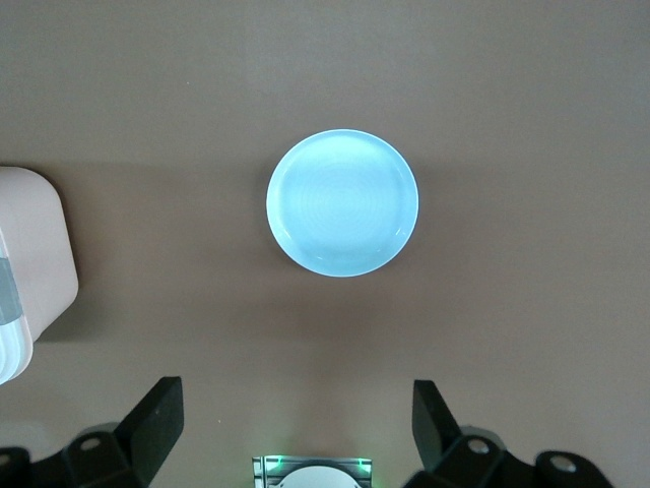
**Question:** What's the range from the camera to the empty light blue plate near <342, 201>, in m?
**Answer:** Approximately 0.491 m

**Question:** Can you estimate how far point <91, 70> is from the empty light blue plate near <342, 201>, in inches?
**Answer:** Approximately 12.8 in

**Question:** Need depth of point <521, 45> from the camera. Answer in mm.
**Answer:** Approximately 431 mm

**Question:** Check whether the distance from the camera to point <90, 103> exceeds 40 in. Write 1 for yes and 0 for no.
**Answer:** 0

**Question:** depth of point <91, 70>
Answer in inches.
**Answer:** Approximately 17.5 in

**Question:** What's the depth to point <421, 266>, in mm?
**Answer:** Approximately 524 mm

